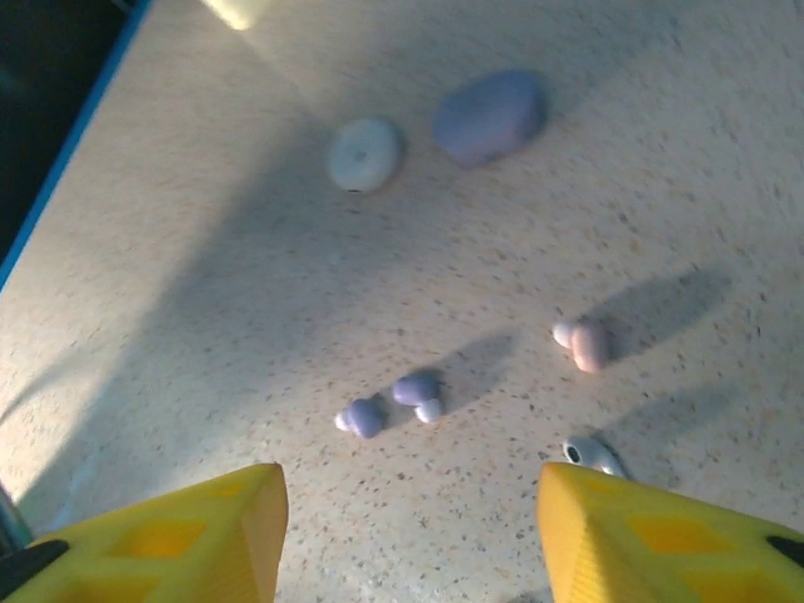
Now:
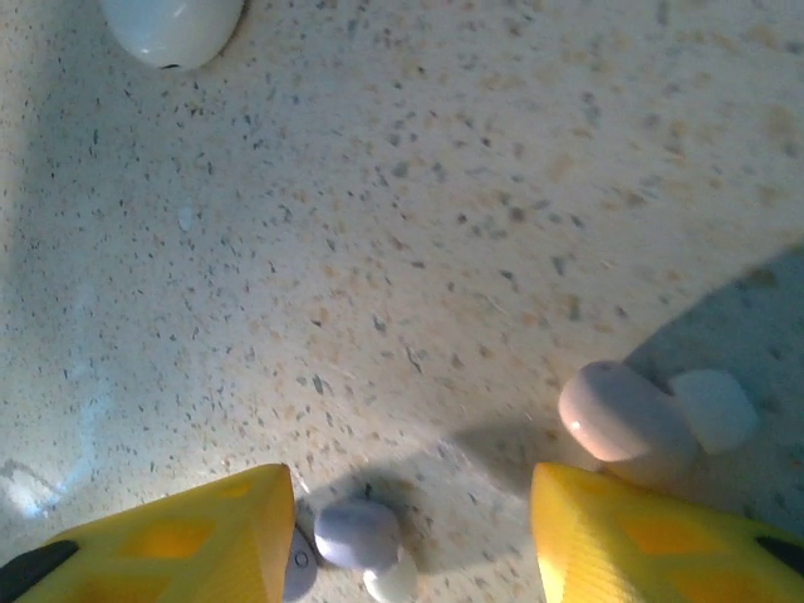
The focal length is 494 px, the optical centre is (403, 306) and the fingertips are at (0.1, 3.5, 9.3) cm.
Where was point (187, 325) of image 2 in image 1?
[320, 312]
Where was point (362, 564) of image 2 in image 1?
[416, 400]
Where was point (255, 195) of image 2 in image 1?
[382, 249]
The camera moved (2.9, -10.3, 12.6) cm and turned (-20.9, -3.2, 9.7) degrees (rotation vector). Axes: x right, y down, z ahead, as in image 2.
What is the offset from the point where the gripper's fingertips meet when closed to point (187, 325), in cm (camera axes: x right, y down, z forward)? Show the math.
Match in image 1: (320, 312)
Lens distortion: small
Without the rotation = (320, 312) rotated by (20.9, 3.2, -9.7) degrees = (331, 139)
Disparity in y = 139 - 325 = -186 px
Pixels from centre = 139 - 306 = -167 px
Depth = (focal length × move down - pixels from centre × move ahead) / disparity = (494 × (-10.3) - (-167) × 12.6) / (-186) = (-5088.2 - (-2104.2)) / (-186) = -2984 / (-186) = 16.0 cm
Right of the camera = (x - centre x) × depth / focal length = (187 - 403) × 16.0 / 494 = -7.0 cm
Down from the camera = (y - centre y) × depth / focal length = (325 - 306) × 16.0 / 494 = 0.6 cm
From the fingertips = (right, down, depth) - fingertips = (-7.0, 0.6, 16.0) - (0.1, 3.5, 9.3) = (-7.1, -2.9, 6.7) cm
Would closing now pinch that exact spot? no
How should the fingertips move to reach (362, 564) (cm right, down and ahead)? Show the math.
Match in image 1: (416, 400)
Lens distortion: small
Without the rotation = (416, 400) rotated by (20.9, 3.2, -9.7) degrees = (444, 213)
Disparity in y = 213 - 564 = -351 px
Pixels from centre = 213 - 306 = -93 px
Depth = (focal length × move down - pixels from centre × move ahead) / disparity = (494 × (-10.3) - (-93) × 12.6) / (-351) = (-5088.2 - (-1171.8)) / (-351) = -3916.4 / (-351) = 11.2 cm
Right of the camera = (x - centre x) × depth / focal length = (362 - 403) × 11.2 / 494 = -0.9 cm
Down from the camera = (y - centre y) × depth / focal length = (564 - 306) × 11.2 / 494 = 5.8 cm
From the fingertips = (right, down, depth) - fingertips = (-0.9, 5.8, 11.2) - (0.1, 3.5, 9.3) = (-1.0, 2.3, 1.9) cm
Would closing now pinch that exact spot? no
